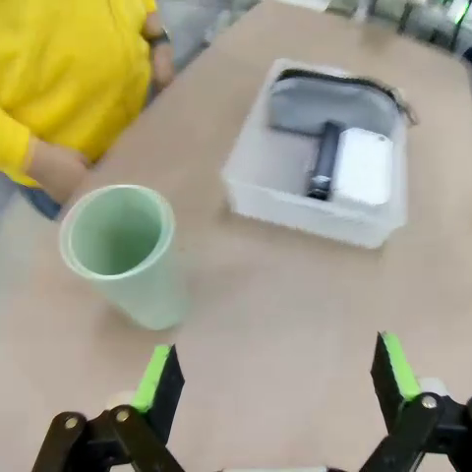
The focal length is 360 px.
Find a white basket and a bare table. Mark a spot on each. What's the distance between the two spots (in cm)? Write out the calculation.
White basket: pixel (298, 205), depth ~ 40.1 cm
Bare table: pixel (260, 316), depth ~ 40.0 cm
Offset in the image plane ~ 13.4 cm
Depth offset = 40.1 - 40.0 = 0.1 cm
Straight-line distance = sqrt(offset in the image plane**2 + depth offset**2) = sqrt(13.4**2 + 0.1**2) = 13.4 cm
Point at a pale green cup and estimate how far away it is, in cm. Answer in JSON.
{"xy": [121, 250], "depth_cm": 34.0}
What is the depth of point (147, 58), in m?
0.638
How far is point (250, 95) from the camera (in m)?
0.600
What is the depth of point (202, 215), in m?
0.467
